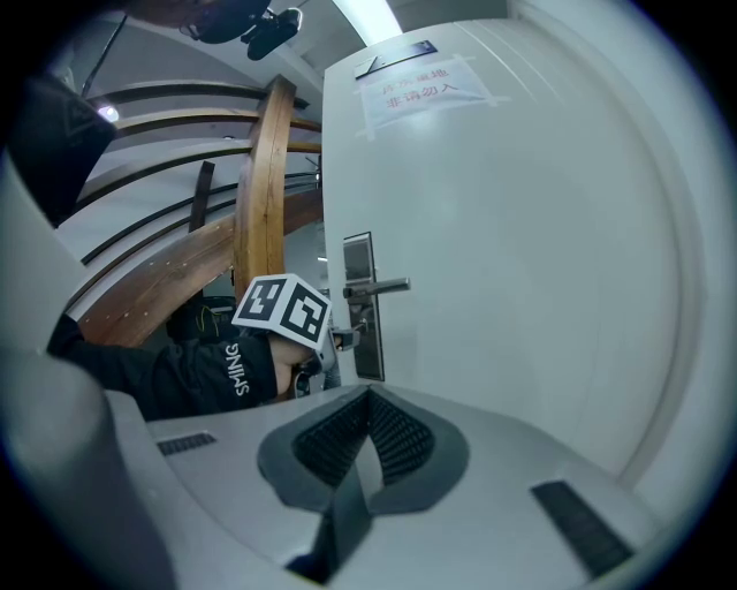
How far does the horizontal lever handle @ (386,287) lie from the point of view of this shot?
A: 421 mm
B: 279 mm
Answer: B
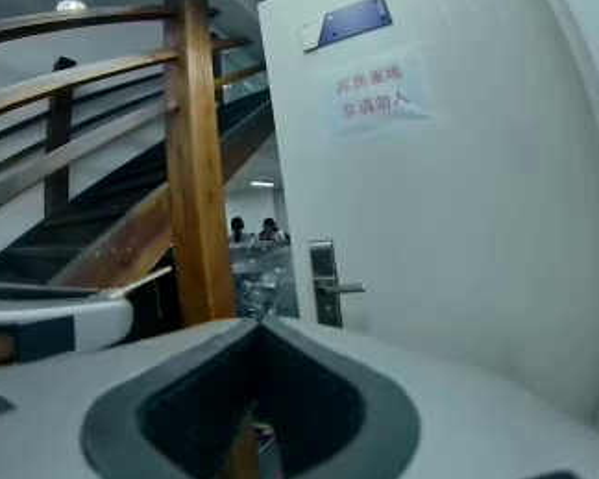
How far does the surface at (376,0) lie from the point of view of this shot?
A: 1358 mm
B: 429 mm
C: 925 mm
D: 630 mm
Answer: D
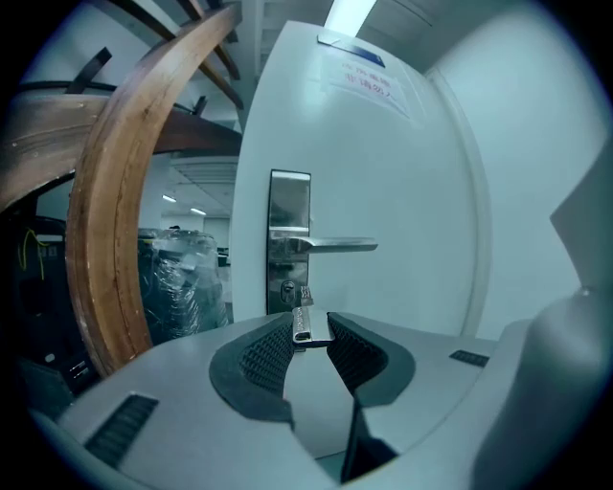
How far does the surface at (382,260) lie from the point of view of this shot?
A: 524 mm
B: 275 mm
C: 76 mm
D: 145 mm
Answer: B
